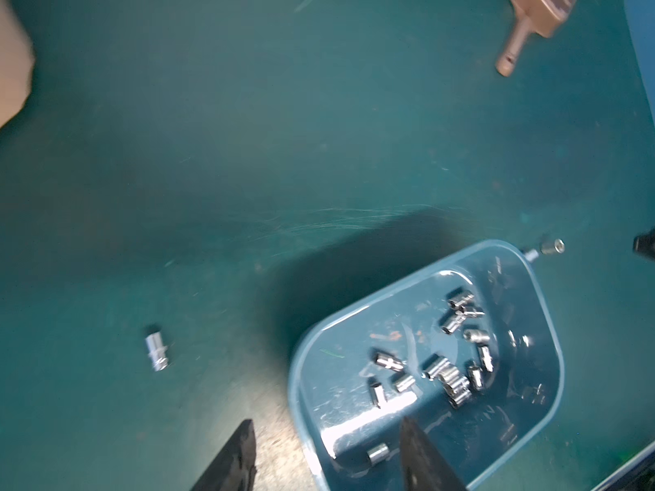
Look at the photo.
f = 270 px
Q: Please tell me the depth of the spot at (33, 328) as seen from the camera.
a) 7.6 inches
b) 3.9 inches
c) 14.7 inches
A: a)
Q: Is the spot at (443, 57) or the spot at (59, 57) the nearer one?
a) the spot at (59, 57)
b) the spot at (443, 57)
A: a)
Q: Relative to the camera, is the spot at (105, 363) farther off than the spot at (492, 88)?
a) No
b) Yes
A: a)
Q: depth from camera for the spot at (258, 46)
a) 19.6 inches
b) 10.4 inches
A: b)
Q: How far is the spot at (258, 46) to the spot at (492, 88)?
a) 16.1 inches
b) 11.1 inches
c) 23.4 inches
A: b)
